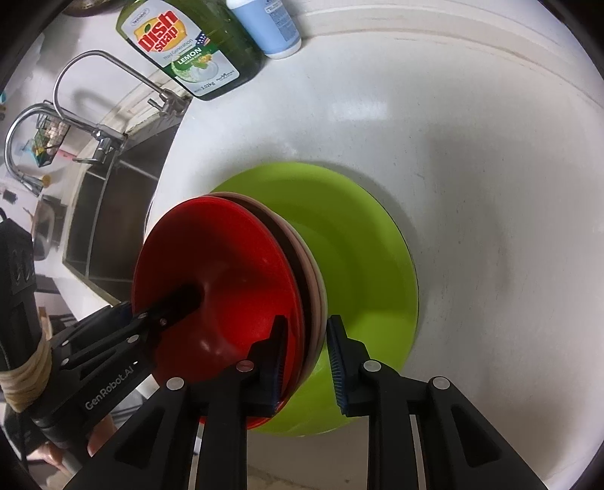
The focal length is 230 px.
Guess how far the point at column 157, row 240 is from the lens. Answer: 0.123 m
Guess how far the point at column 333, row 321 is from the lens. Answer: 0.105 m
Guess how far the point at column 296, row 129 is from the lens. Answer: 0.203 m
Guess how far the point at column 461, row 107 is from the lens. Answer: 0.149 m
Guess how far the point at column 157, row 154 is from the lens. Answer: 0.422 m
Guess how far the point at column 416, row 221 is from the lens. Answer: 0.157 m
